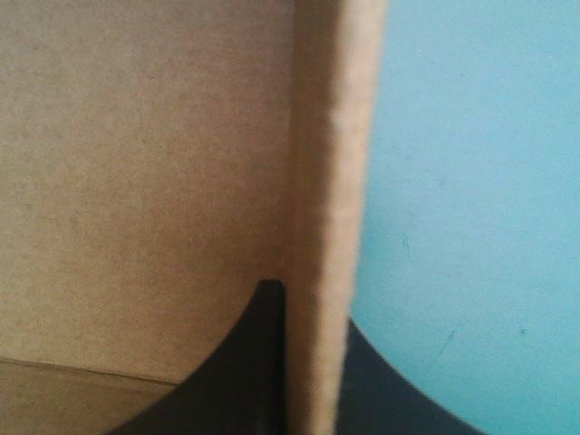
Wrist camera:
**distance camera the spot at (173, 405)**
65mm

**Compute the depth of the spot at (131, 368) in camera coordinates.**
168mm

**Is the spot at (236, 380) less than 200mm out from the lens? Write 1 for yes and 0 for no.**
1

**How far into the scene is the spot at (230, 223), counting from the camera?**
158mm

**distance from camera to the spot at (530, 352)?**
241mm

**I'd like the distance from the camera to the spot at (33, 347).**
169mm

**How far away does the spot at (415, 184) sit from the point where this was shot?**
238mm

